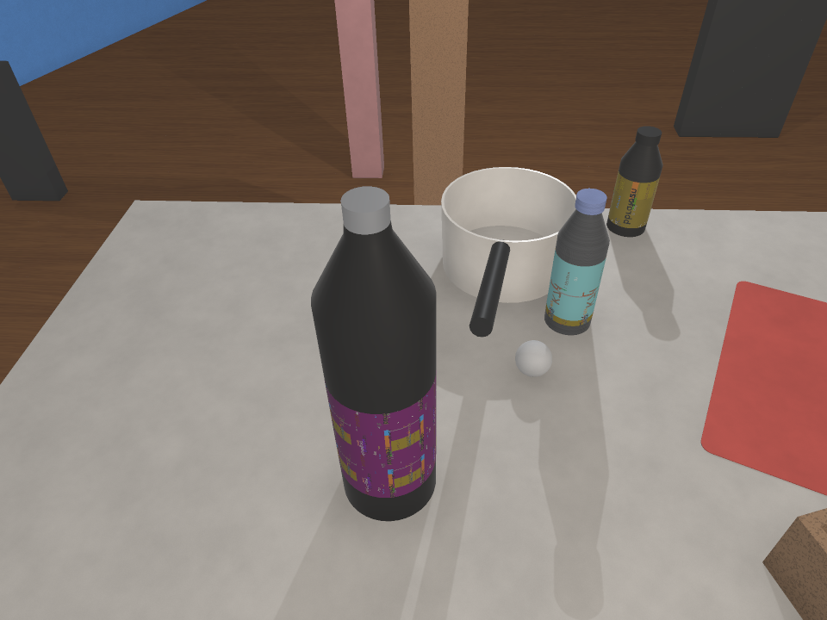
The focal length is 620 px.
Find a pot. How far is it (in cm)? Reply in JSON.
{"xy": [505, 217], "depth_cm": 87.8}
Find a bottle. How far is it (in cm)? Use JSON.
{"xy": [636, 184], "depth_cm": 81.2}
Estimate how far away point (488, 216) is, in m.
0.88
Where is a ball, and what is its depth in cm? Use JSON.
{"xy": [533, 358], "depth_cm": 65.5}
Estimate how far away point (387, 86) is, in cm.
313.5
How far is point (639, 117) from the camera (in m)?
2.81
